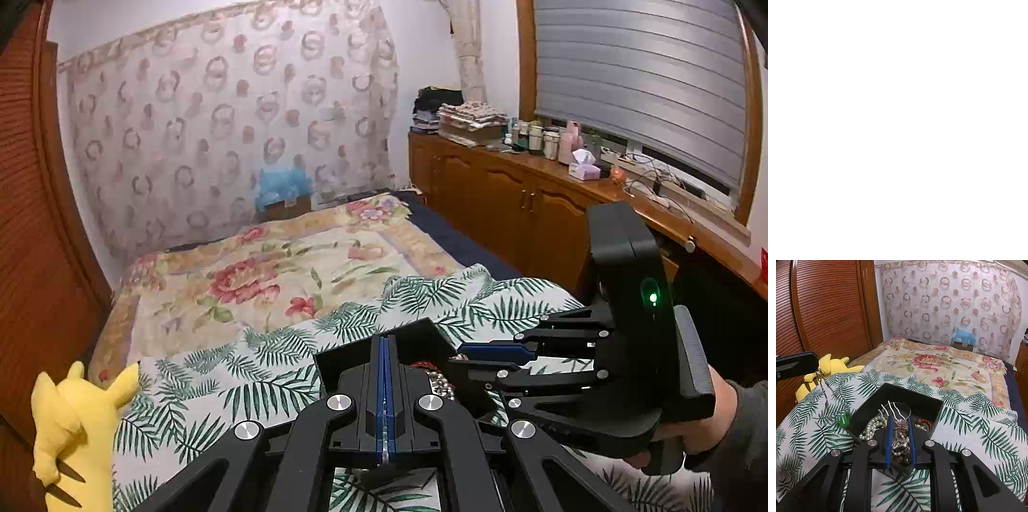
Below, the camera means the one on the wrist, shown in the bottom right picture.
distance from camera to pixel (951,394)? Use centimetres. 65.3 centimetres
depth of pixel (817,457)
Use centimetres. 17.4 centimetres
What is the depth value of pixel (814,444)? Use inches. 7.8 inches
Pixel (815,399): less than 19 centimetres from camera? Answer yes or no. No
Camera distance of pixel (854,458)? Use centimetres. 6.0 centimetres
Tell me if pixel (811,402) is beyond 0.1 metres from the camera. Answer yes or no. Yes
